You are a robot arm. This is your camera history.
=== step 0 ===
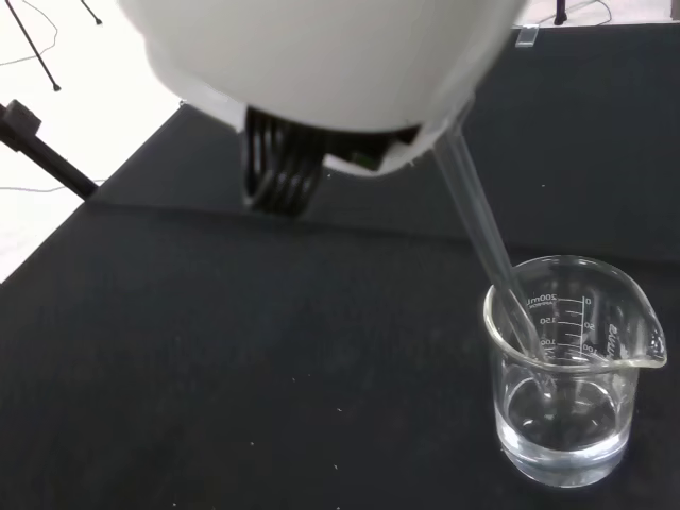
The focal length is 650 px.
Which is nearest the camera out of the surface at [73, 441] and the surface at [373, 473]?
The surface at [373, 473].
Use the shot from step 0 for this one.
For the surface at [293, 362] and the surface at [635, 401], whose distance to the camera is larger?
The surface at [293, 362].
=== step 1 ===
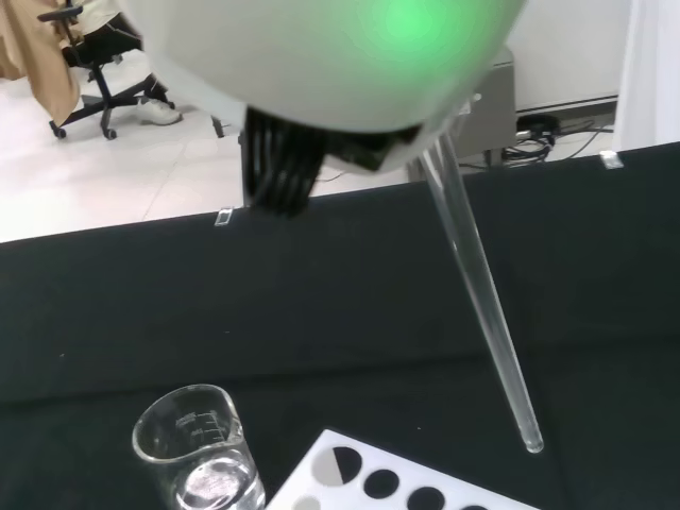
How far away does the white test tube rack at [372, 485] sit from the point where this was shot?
388mm.
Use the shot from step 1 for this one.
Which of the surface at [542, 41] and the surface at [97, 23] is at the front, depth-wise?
The surface at [542, 41].
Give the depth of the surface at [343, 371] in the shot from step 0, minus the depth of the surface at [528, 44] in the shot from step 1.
-2008mm.
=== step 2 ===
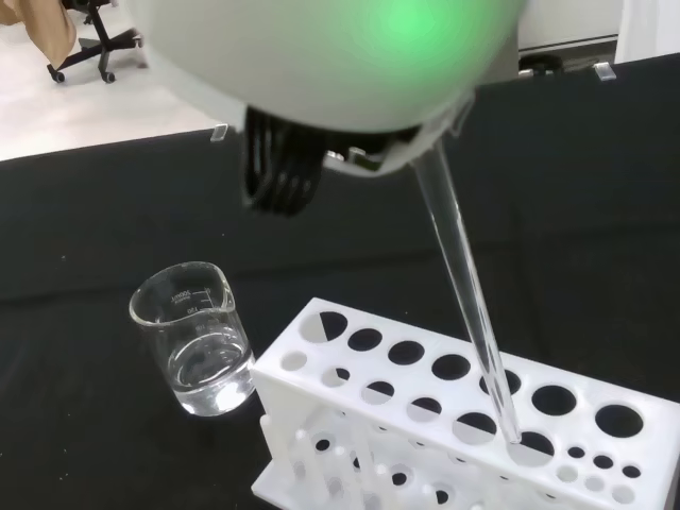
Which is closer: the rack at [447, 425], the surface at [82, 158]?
The rack at [447, 425].
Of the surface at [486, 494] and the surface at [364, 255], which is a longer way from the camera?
The surface at [364, 255].
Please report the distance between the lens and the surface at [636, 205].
596mm.
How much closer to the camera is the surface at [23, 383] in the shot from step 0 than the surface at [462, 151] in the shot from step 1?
1985mm.
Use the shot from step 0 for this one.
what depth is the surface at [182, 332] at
461mm.
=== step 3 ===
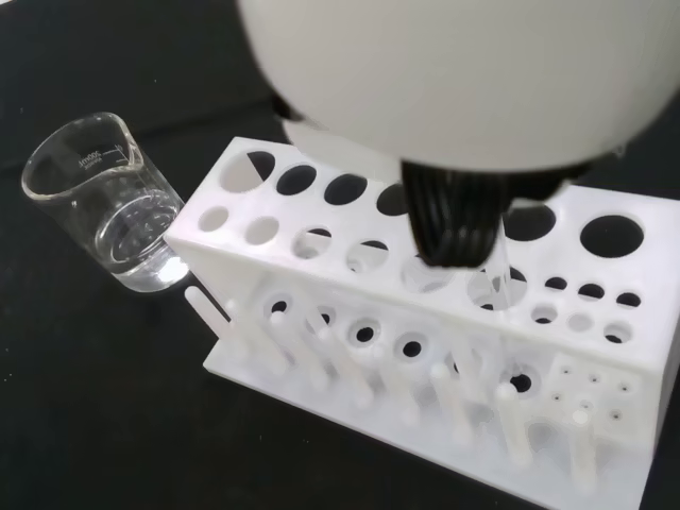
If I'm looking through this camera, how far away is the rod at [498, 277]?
258mm.
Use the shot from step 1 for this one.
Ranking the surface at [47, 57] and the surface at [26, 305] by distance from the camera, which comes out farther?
The surface at [47, 57].
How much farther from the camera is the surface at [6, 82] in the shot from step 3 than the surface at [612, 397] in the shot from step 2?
341mm.
